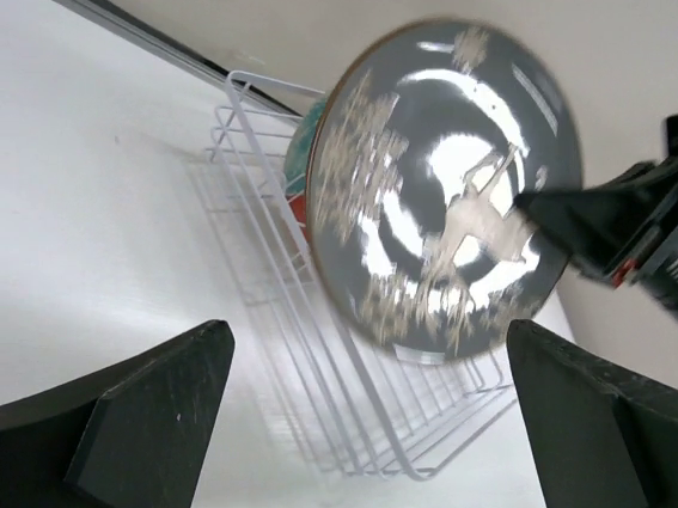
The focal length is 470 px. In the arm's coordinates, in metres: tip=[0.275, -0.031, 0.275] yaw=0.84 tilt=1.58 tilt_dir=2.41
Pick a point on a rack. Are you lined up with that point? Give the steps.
Rack: pixel (356, 410)
Spot straight below the gripper: (111, 498)
Gap right in the image ≈ 0.196 m
Gap up in the image ≈ 0.114 m
Image right, in the arm's axes = (cos(yaw), sin(yaw)) = (cos(0.84), sin(0.84)) = (0.667, 0.745)
Image up, in the arm's axes = (-sin(yaw), cos(yaw)) = (-0.745, 0.667)
Move = gap right · image right + gap up · image up = 0.196 · (0.667, 0.745) + 0.114 · (-0.745, 0.667) = (0.046, 0.222) m
Target = tip + move = (0.275, -0.031) + (0.046, 0.222) = (0.321, 0.191) m
Distance to move = √(0.046² + 0.222²) = 0.227 m
Lined up (within 0.02 m)? 0.227 ≥ 0.02, so no
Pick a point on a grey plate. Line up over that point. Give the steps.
Grey plate: pixel (447, 120)
Spot straight below the gripper: (111, 498)
Gap right in the image ≈ 0.059 m
Gap up in the image ≈ 0.177 m
Image right, in the arm's axes = (cos(yaw), sin(yaw)) = (cos(0.84), sin(0.84)) = (0.667, 0.745)
Image up, in the arm's axes = (-sin(yaw), cos(yaw)) = (-0.745, 0.667)
Move = gap right · image right + gap up · image up = 0.059 · (0.667, 0.745) + 0.177 · (-0.745, 0.667) = (-0.093, 0.162) m
Target = tip + move = (0.275, -0.031) + (-0.093, 0.162) = (0.182, 0.131) m
Distance to move = √((-0.093)² + 0.162²) = 0.187 m
Lined up before the move (within 0.02 m)? 0.187 ≥ 0.02, so no
